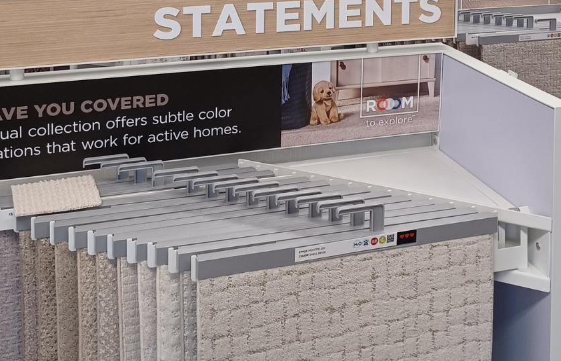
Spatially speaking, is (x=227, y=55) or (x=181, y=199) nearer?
(x=181, y=199)

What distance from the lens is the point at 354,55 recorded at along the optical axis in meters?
2.29

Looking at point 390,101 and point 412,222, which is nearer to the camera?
point 412,222

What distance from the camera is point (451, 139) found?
2.37 meters

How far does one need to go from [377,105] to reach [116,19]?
66 centimetres

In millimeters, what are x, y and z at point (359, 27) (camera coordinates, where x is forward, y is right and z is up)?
(2260, 181, 350)

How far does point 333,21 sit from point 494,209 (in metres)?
0.60

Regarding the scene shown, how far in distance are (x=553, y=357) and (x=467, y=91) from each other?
651mm

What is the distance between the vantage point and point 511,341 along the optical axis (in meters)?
2.09

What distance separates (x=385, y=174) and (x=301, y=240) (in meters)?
0.53

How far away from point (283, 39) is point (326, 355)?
0.74 meters

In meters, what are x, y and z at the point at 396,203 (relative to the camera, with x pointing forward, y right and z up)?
(1.97, 0.23, -0.05)

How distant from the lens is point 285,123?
7.31ft

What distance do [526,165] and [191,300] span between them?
76cm

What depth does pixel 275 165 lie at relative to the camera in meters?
2.25

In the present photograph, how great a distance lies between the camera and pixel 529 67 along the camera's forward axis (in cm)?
310

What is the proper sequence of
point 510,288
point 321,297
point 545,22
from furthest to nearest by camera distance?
point 545,22
point 510,288
point 321,297

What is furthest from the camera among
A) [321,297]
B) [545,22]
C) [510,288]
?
[545,22]

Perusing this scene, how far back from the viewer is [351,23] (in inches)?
88.6

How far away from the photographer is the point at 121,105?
6.75 feet

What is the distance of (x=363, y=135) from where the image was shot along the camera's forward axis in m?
2.34

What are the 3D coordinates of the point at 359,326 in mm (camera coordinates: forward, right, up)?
(1801, 142, -262)

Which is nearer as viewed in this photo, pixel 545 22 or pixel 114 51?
pixel 114 51
